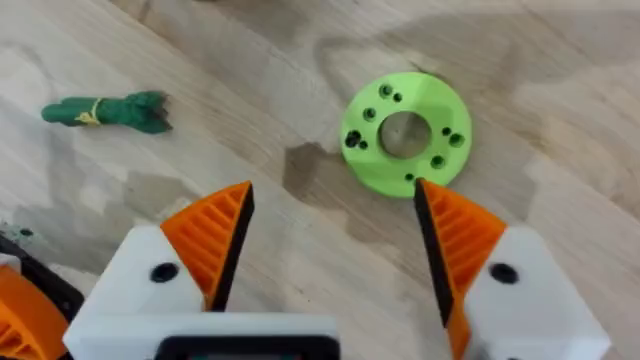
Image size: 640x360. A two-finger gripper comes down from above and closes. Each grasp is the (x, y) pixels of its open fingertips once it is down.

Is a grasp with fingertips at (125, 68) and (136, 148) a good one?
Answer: Yes

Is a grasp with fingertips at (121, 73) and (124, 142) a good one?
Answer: Yes

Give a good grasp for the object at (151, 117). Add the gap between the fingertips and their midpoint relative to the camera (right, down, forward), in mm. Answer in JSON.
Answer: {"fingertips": [[108, 84], [116, 135]], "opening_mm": 43, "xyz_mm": [-182, -55, 314]}

